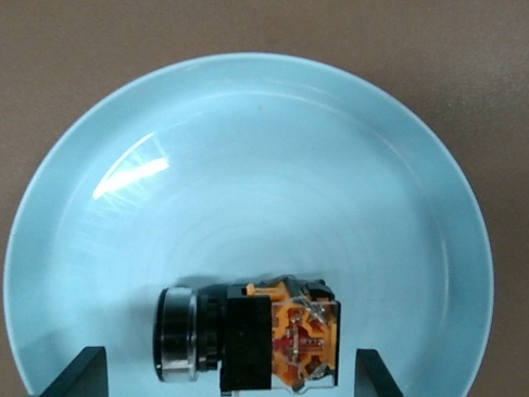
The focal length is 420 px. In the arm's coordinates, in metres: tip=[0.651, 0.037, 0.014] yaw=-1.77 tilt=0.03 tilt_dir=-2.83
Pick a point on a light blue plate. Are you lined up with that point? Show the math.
Light blue plate: pixel (236, 166)
Going straight down, the gripper lands at: (231, 371)
Error right in the image ~ 0.003 m
Error up in the image ~ 0.079 m
Image right, in the arm's axes = (cos(yaw), sin(yaw)) = (cos(-1.77), sin(-1.77)) = (-0.198, -0.980)
Image up, in the arm's axes = (-sin(yaw), cos(yaw)) = (0.980, -0.198)
Move = error right * image right + error up * image up = 0.003 * (-0.198, -0.980) + 0.079 * (0.980, -0.198) = (0.077, -0.019) m
Target = tip + move = (0.651, 0.037) + (0.077, -0.019) = (0.728, 0.018) m
Length of the move = sqrt(0.077**2 + (-0.019)**2) = 0.079 m
Lined up (within 0.02 m)? 0.079 >= 0.02, so no
